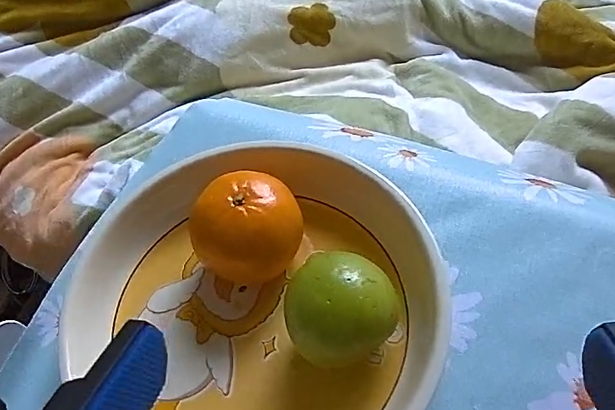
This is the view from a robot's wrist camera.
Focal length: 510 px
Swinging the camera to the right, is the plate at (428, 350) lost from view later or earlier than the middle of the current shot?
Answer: Later
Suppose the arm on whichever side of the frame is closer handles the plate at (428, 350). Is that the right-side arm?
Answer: Yes
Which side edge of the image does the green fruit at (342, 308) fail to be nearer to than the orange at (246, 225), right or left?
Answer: Left
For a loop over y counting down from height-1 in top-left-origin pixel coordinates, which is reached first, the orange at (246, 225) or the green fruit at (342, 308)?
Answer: The green fruit
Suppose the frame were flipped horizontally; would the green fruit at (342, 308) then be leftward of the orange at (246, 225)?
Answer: Yes
